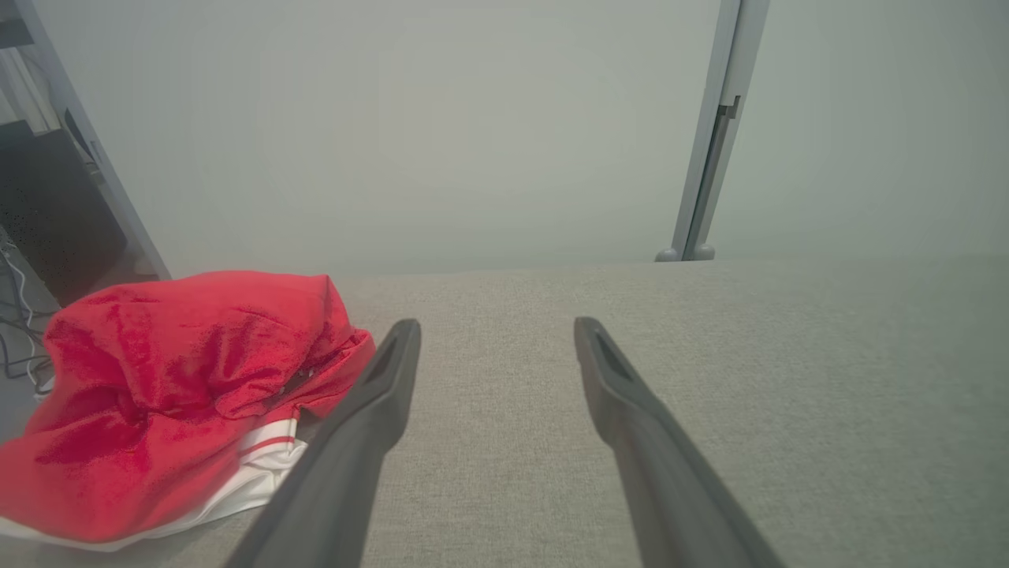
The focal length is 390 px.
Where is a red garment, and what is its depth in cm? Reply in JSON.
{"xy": [187, 353], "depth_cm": 20.9}
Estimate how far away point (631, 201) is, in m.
0.691
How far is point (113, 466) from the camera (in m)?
0.198
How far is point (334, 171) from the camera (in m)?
0.638
